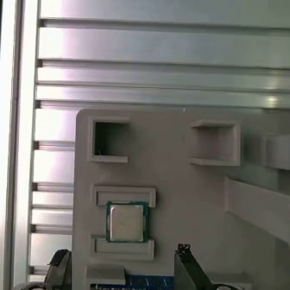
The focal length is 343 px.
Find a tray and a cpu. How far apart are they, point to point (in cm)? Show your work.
Tray: at (190, 203), depth ≈ 32.0 cm
Cpu: at (127, 221), depth ≈ 30.5 cm
Difference in the image plane ≈ 6.1 cm
Depth difference = 32.0 − 30.5 = 1.5 cm
Straight-line distance = √(difference in the image plane² + depth difference²) = √(6.1² + 1.5²) = 6.3 cm
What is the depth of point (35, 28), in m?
0.332
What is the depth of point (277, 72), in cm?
33.2
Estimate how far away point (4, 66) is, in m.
0.330
